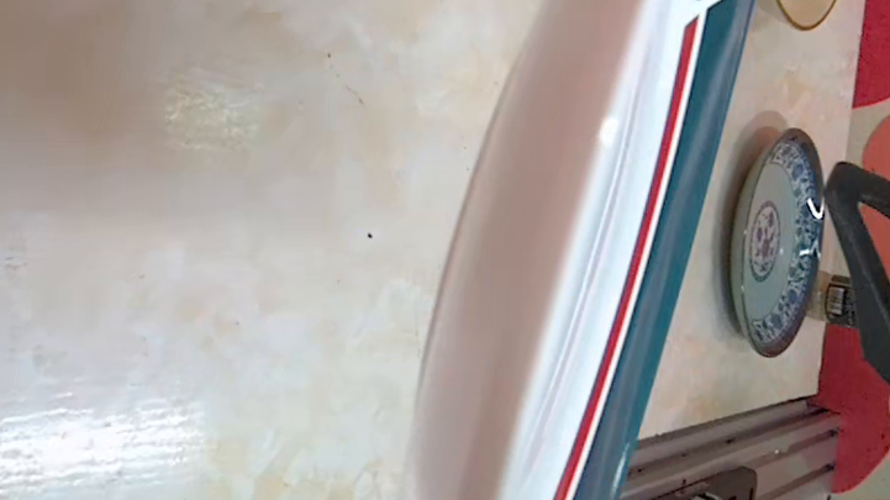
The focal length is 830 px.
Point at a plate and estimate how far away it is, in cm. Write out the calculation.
Pixel: (777, 240)
Edge pixels: (760, 353), (792, 129)
Apparent size = sqrt((792 - 760)**2 + (353 - 129)**2) = 226 px
Actual size ~ 15.1 cm
Distance = focal length * actual size / apparent size = 830 * 15.1 / 226 = 55.5 cm
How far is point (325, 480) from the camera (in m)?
0.32
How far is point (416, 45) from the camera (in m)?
0.33
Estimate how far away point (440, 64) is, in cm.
34.2
